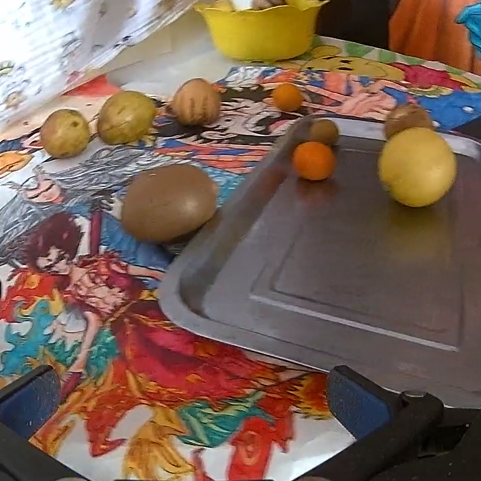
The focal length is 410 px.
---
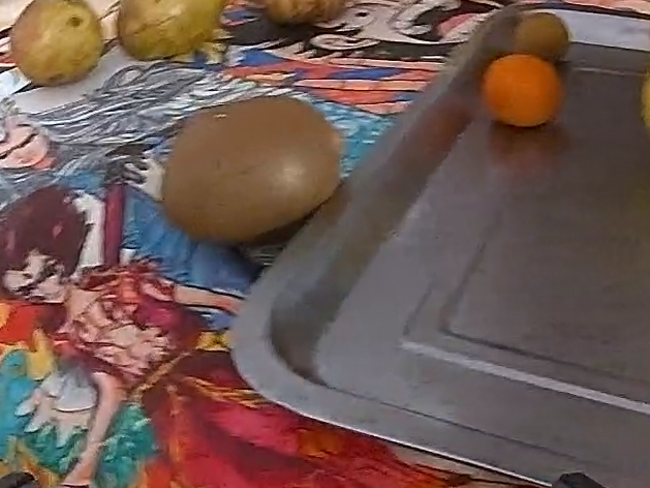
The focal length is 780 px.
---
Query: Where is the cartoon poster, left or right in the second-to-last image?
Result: left
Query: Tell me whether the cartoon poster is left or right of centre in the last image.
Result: left
